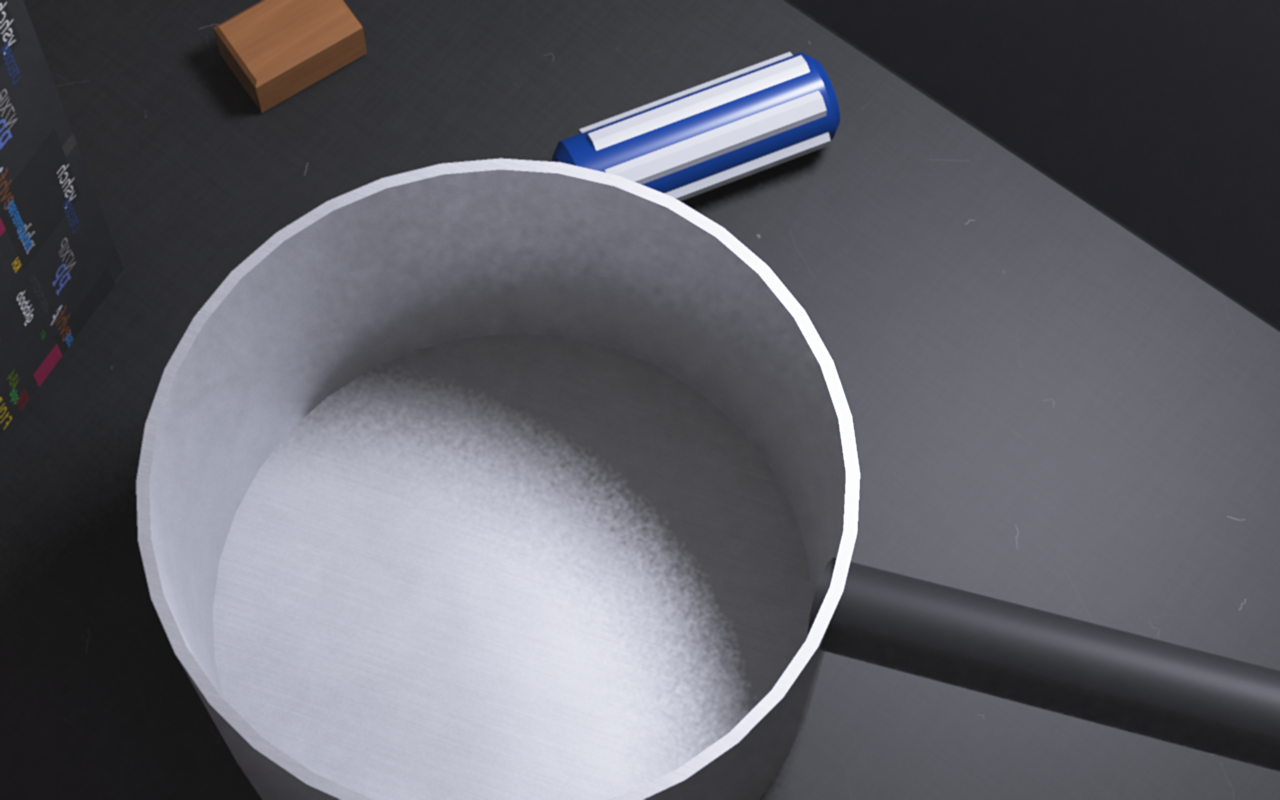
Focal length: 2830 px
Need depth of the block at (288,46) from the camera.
About 0.802 m

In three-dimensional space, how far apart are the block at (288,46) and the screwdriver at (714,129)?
About 0.125 m

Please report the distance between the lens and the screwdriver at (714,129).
About 0.781 m

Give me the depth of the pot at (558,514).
About 0.760 m

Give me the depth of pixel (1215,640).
About 0.750 m

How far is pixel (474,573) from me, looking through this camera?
About 0.753 m

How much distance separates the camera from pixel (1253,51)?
About 1.047 m

